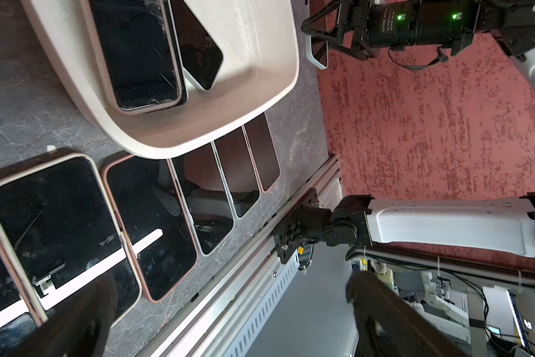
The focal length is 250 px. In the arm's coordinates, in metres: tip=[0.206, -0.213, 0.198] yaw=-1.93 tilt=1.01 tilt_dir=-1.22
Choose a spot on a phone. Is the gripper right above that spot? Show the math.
Phone: at (125, 7)
Spot straight below the gripper: (72, 226)
Error right in the image ≈ 0.026 m
Error up in the image ≈ 0.189 m
Image right, in the arm's axes = (cos(yaw), sin(yaw)) = (cos(-1.93), sin(-1.93)) = (-0.352, -0.936)
Image up, in the arm's axes = (-sin(yaw), cos(yaw)) = (0.936, -0.352)
Move = error right × image right + error up × image up = 0.026 × (-0.352, -0.936) + 0.189 × (0.936, -0.352) = (0.168, -0.091) m
Target = tip + move = (0.206, -0.213) + (0.168, -0.091) = (0.374, -0.304) m
Distance to move = √(0.168² + (-0.091)²) = 0.191 m
Lined up (within 0.02 m)? 0.191 ≥ 0.02, so no
